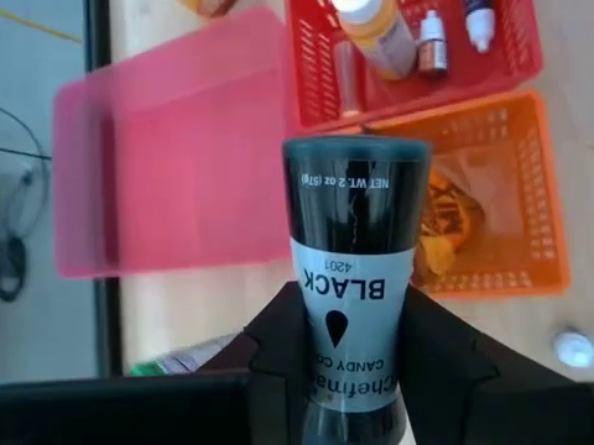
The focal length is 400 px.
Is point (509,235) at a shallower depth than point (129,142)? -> Yes.
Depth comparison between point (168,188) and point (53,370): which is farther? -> point (53,370)
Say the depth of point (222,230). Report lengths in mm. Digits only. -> 366
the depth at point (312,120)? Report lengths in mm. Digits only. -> 282
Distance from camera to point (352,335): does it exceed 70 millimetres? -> Yes.
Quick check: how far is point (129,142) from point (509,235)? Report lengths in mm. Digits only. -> 375
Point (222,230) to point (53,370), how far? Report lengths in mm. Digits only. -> 1879
